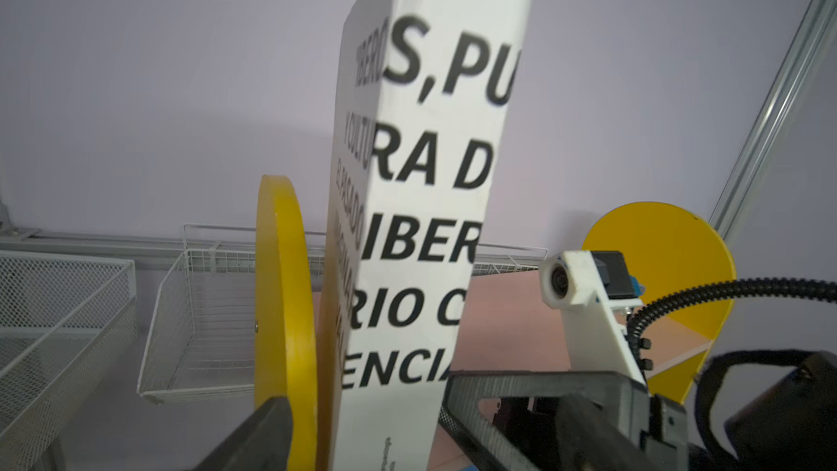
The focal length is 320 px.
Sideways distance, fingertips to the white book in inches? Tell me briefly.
Estimate: 0.2 in to the right.
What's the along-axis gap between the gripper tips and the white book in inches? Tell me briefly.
Something like 0.8 in.
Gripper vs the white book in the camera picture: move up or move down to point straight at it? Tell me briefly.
Up, in its own frame.
